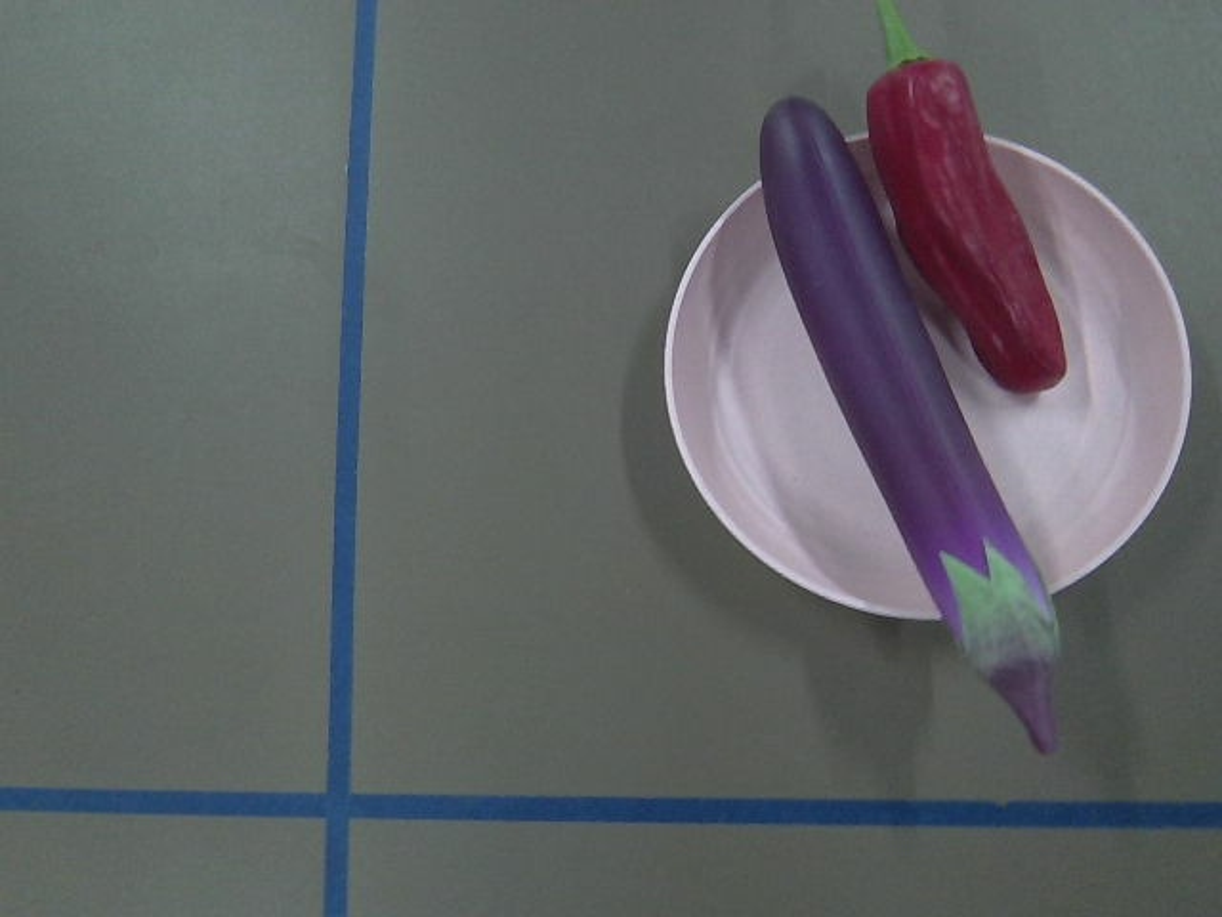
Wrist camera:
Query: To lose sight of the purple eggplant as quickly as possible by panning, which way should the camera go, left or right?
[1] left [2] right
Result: [1]
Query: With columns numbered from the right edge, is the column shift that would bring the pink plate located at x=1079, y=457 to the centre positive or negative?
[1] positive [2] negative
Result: [1]
